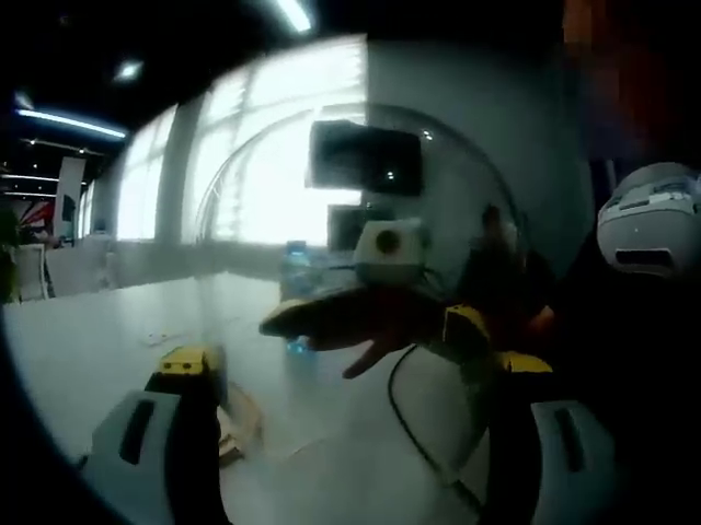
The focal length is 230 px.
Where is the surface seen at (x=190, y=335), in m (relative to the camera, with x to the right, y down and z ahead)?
(-0.374, 0.185, 0.399)

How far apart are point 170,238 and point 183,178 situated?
24.52 inches

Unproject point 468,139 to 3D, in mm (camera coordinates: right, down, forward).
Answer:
(708, -718, 1208)

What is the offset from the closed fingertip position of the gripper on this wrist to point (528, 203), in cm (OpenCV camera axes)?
(105.9, -35.2, 97.9)

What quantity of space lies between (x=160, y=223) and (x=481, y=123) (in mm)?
3056

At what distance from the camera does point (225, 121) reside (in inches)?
66.51

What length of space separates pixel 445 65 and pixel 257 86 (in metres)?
1.661

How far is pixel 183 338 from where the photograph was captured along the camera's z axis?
1.238ft

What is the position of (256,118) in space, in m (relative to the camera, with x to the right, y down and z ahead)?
(-0.855, -1.163, 1.619)

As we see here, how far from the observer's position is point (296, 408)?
245 millimetres

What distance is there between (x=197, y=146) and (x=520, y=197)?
2775mm

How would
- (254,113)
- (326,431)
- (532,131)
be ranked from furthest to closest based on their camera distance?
(254,113), (532,131), (326,431)

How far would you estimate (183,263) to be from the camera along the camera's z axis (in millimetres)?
1744

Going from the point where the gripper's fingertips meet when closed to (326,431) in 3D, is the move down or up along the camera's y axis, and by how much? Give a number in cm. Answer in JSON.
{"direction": "down", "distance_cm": 15.5}

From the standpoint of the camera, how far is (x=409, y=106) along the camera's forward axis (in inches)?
52.05

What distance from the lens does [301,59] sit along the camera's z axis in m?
1.528

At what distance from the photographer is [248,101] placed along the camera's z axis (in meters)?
1.644

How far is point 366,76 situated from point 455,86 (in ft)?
2.230

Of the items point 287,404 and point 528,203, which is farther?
point 528,203

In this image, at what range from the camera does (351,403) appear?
0.265 m

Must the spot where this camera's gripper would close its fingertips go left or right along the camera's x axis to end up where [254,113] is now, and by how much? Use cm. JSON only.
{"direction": "left", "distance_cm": 89.0}

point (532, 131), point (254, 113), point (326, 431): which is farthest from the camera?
point (254, 113)

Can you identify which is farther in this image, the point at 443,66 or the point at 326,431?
the point at 443,66

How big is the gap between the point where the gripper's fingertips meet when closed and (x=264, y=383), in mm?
263

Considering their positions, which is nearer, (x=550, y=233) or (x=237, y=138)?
(x=550, y=233)

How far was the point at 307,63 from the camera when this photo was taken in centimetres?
151.9

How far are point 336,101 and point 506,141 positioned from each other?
48.88 inches
